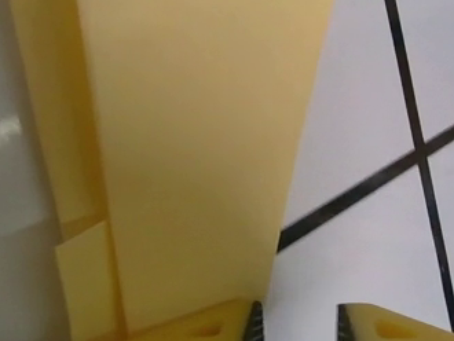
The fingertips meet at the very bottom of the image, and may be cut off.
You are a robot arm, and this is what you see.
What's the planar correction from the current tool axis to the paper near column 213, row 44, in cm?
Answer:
Left: 1 cm, up: 5 cm.
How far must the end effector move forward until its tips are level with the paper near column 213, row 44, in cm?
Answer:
1 cm.
